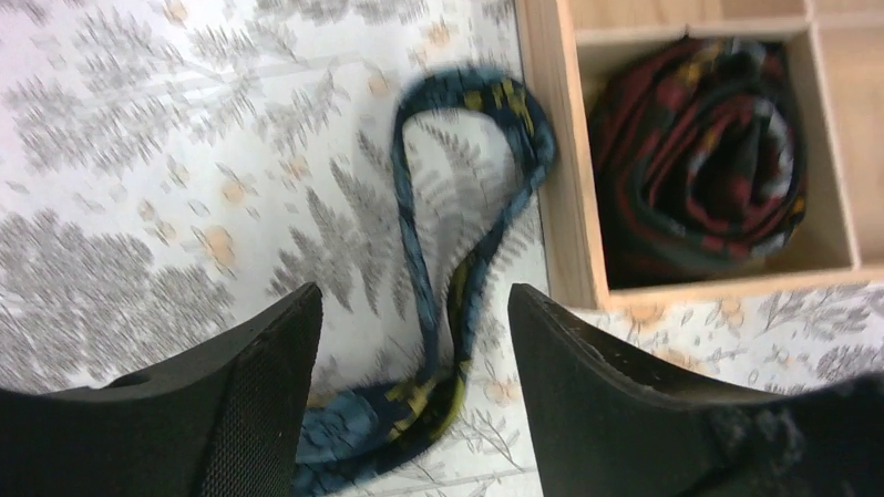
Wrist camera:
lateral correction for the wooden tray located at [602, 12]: Right 97 millimeters
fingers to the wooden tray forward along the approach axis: 169 millimeters
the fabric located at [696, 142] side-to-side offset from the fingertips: Right 103 millimeters
